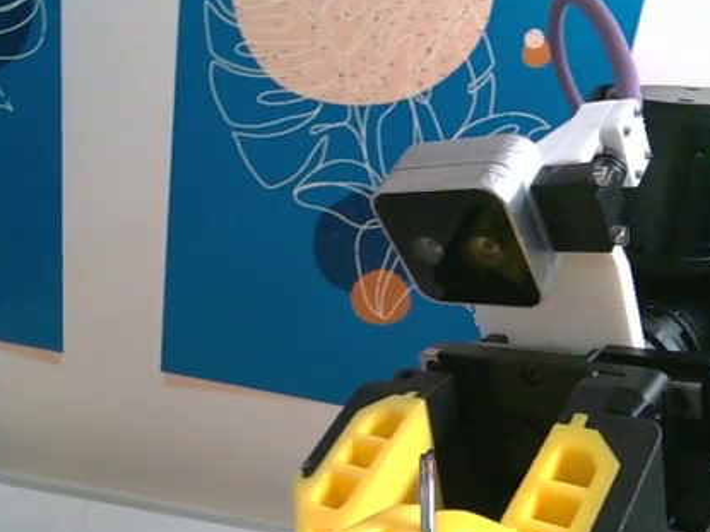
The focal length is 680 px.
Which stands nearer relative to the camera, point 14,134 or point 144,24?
point 144,24

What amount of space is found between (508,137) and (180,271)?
601 mm

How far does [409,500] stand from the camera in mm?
177

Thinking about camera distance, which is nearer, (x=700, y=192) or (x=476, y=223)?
(x=476, y=223)

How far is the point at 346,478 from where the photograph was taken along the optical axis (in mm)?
176

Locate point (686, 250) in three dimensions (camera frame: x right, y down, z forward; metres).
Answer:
(0.118, -0.006, 0.228)

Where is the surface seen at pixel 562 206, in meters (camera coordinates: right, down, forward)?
(0.051, -0.015, 0.162)

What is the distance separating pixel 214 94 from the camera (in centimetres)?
66.6

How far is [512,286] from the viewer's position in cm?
17.9

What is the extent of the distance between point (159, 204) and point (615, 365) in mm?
604

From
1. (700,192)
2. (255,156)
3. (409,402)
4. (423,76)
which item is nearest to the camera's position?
(409,402)

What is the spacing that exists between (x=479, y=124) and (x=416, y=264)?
1.543 ft

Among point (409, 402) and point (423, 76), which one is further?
point (423, 76)

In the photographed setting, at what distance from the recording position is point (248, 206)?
693 millimetres

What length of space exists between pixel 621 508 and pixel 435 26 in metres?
0.55

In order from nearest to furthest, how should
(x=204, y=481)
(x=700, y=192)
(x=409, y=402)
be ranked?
(x=409, y=402), (x=700, y=192), (x=204, y=481)

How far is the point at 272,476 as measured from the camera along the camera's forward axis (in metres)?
0.78

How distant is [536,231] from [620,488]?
65 millimetres

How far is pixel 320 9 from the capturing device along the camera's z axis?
0.63 metres

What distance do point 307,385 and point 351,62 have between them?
340 millimetres

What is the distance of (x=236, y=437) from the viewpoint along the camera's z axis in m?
0.77

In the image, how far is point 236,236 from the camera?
0.70 m

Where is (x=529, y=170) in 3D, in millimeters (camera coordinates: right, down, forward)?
(43, -23, 163)
